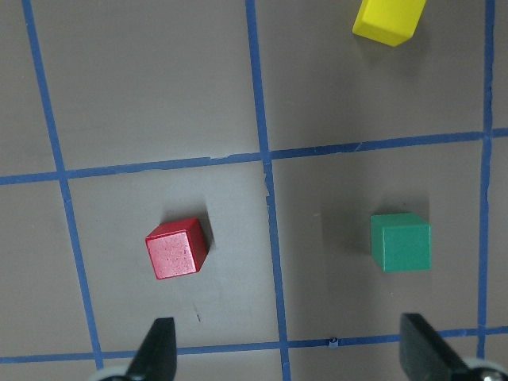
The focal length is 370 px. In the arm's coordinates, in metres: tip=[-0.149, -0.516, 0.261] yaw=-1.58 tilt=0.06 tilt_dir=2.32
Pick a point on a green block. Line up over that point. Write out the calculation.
Green block: at (399, 236)
Where the gripper would land: (278, 205)
Error right in the image ≈ 0.122 m
Error up in the image ≈ -0.024 m
Image right, in the arm's axes = (cos(yaw), sin(yaw)) = (cos(-1.58), sin(-1.58)) = (-0.009, -1.000)
Image up, in the arm's axes = (-sin(yaw), cos(yaw)) = (1.000, -0.009)
Move = error right × image right + error up × image up = 0.122 × (-0.009, -1.000) + (-0.024) × (1.000, -0.009) = (-0.025, -0.122) m
Target = tip + move = (-0.149, -0.516) + (-0.025, -0.122) = (-0.174, -0.638) m
Length of the move = √((-0.025)² + (-0.122)²) = 0.125 m
Lined up already (within 0.02 m)? 0.125 ≥ 0.02, so no
